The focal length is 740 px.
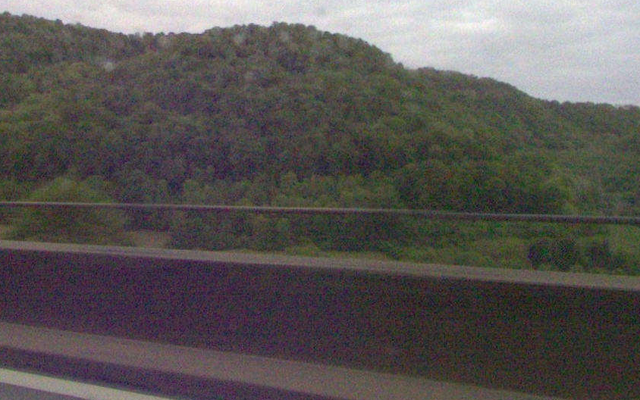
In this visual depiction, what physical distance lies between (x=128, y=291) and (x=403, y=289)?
2.31 meters

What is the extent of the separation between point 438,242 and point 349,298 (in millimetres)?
722

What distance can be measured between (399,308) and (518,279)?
0.79m

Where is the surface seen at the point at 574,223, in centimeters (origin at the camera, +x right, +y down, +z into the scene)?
(158, 14, 519)

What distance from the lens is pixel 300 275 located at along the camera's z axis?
5.69 metres

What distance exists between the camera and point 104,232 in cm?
6827

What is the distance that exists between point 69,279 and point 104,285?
0.40 metres

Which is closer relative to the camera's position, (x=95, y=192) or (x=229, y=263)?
(x=229, y=263)

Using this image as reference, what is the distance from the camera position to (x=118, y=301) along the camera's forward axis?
6225 millimetres

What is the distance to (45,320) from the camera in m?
6.50

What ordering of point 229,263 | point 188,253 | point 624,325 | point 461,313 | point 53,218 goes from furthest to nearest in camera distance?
point 53,218
point 188,253
point 229,263
point 461,313
point 624,325

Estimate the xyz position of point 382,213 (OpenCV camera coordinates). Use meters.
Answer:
(0.43, 0.09, 5.59)

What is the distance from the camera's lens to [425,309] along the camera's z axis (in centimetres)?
532

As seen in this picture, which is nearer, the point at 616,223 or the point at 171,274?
the point at 616,223

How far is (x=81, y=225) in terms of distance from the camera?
65803mm

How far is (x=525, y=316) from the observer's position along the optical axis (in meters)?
5.12

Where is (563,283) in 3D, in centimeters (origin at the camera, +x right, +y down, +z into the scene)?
(151, 52, 520)

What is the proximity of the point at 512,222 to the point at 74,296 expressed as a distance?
364cm

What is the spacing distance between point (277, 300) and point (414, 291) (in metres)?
1.02

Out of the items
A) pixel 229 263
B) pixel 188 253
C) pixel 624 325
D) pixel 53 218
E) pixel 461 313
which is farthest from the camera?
pixel 53 218

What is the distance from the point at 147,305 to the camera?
242 inches

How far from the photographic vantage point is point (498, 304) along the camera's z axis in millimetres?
5168

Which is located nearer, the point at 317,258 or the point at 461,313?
the point at 461,313
